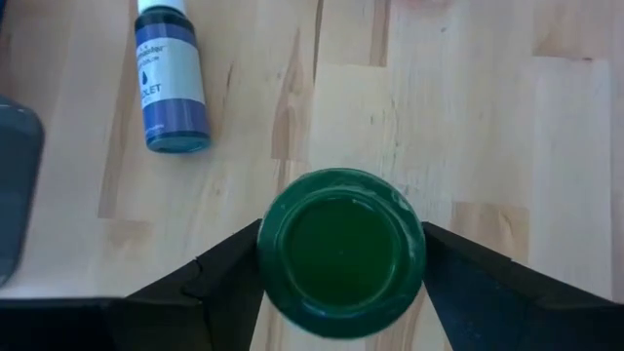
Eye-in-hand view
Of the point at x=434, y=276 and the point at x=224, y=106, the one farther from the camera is the point at x=224, y=106.
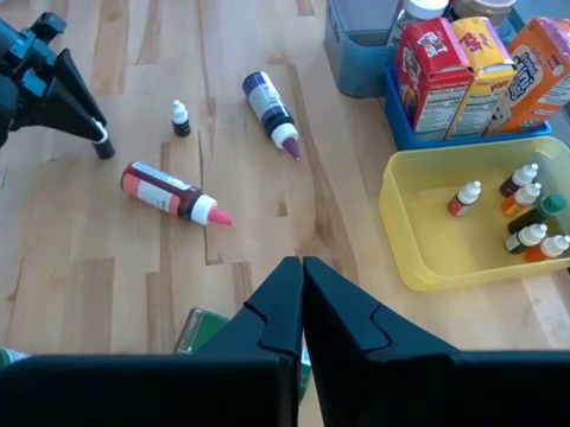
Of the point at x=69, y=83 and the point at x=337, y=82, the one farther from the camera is the point at x=337, y=82.
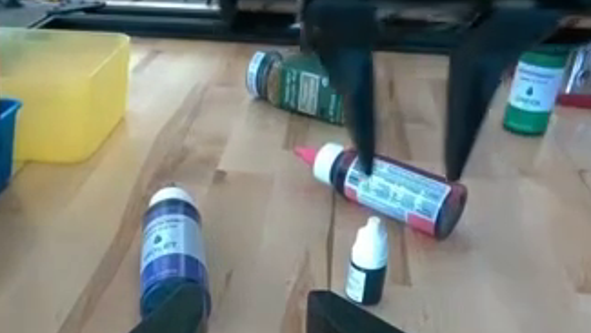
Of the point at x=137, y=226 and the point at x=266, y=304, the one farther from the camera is the point at x=137, y=226.
